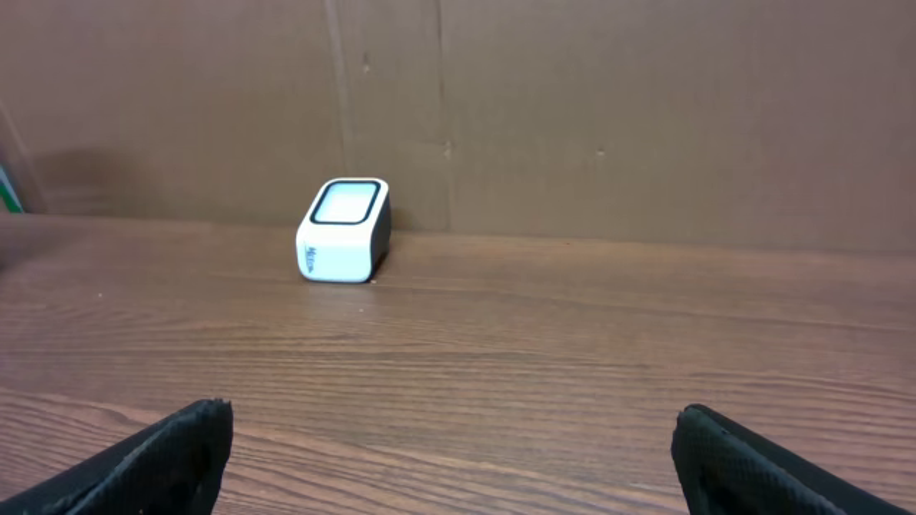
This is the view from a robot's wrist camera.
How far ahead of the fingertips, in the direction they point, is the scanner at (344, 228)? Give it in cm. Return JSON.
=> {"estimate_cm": 40.9}
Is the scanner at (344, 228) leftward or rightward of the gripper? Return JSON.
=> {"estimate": "left"}
